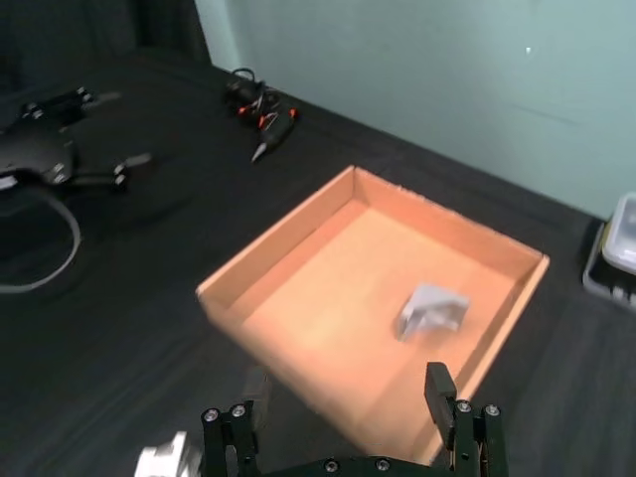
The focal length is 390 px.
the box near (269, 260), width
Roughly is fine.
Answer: 8 inches
